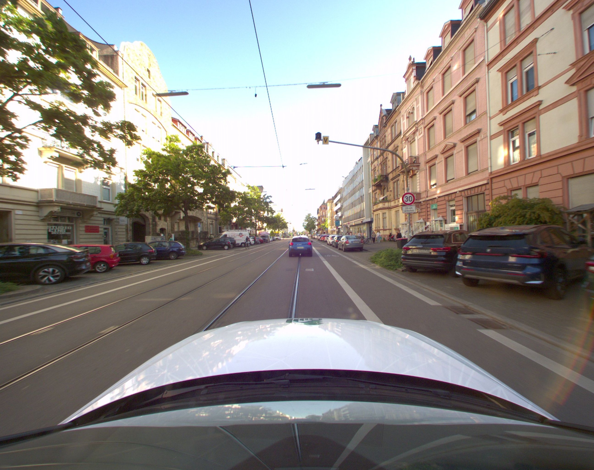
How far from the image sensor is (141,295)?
6.22 m

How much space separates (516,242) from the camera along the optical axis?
16.4 ft

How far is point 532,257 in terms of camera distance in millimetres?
4729

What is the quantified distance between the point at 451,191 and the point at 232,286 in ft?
62.7

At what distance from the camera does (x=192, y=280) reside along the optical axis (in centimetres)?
819

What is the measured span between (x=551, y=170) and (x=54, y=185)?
100.0 ft

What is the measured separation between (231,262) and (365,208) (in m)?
35.2

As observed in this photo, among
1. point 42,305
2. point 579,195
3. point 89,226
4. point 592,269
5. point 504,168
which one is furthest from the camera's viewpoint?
point 89,226

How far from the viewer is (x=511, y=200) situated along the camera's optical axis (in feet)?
38.5

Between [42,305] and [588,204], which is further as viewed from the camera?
[588,204]

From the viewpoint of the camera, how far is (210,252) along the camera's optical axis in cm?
2477

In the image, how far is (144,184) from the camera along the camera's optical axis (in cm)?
1605

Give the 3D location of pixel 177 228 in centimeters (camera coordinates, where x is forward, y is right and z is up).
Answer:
(3150, -1746, 79)

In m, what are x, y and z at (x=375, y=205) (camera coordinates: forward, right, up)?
(33.91, 11.42, 4.25)

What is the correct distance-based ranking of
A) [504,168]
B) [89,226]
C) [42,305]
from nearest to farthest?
[42,305]
[504,168]
[89,226]

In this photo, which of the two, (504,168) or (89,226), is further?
(89,226)

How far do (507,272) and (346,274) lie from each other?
4.72 meters

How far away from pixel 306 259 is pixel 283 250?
10611mm

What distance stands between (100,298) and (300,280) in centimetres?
576

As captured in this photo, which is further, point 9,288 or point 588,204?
point 588,204

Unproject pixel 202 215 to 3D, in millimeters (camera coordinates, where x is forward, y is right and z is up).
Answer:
(36145, -15982, 2947)

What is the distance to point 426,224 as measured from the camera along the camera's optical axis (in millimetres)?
21808

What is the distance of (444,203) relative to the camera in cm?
1943
